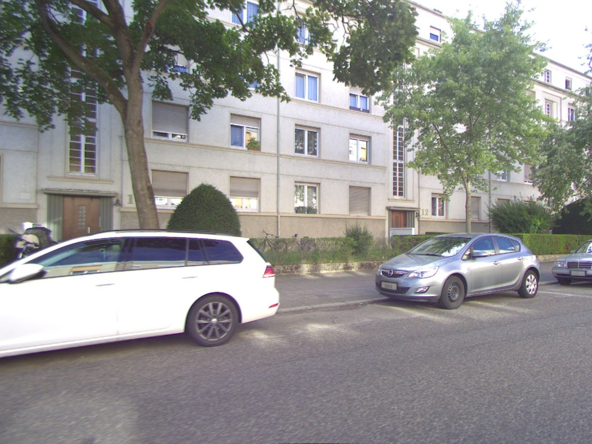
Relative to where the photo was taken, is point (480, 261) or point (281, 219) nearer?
point (480, 261)

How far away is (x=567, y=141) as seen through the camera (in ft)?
67.4

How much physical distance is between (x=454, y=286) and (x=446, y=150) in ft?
34.1

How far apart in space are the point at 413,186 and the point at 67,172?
19080 mm

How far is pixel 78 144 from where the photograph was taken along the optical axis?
1592 cm

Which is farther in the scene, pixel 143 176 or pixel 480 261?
pixel 143 176

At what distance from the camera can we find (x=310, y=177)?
801 inches

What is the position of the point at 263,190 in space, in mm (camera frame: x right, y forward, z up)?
(-1669, 19076, 1583)

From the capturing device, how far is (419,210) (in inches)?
945

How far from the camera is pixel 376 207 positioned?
880 inches

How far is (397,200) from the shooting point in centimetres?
2329

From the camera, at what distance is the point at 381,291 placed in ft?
27.2

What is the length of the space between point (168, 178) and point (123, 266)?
13.6 meters

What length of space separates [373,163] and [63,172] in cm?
1582

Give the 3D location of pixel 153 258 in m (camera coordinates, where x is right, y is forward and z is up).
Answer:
(-1.73, 4.57, -0.43)

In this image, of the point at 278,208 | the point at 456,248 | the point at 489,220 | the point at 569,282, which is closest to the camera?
the point at 456,248

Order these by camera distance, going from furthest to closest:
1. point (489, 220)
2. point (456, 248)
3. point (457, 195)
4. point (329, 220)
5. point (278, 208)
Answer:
point (457, 195) → point (489, 220) → point (329, 220) → point (278, 208) → point (456, 248)

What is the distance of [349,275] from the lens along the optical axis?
10859 millimetres

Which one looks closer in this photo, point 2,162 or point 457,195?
point 2,162

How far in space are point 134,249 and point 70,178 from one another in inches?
522

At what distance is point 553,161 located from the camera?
64.0ft

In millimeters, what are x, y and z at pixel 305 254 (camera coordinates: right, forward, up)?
(353, 13471, -1169)

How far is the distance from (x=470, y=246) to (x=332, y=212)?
1360 cm
